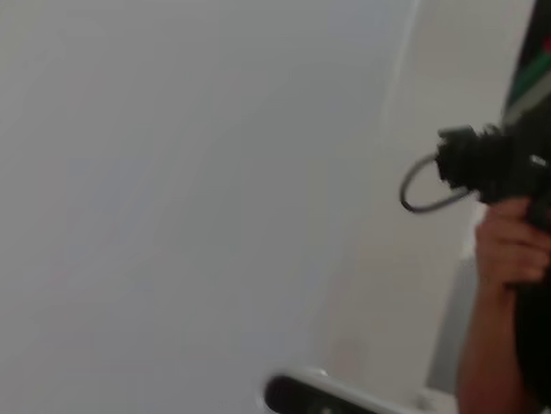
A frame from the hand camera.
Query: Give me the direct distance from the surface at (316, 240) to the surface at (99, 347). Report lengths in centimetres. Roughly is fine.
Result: About 20 centimetres.
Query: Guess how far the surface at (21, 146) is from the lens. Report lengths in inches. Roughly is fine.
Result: 28 inches, roughly.
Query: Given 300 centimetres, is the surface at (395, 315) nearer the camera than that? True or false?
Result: true
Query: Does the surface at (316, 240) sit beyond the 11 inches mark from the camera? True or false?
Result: true
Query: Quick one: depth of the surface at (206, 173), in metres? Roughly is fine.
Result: Close to 0.71 metres.
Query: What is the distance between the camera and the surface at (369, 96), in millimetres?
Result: About 724 millimetres from the camera.
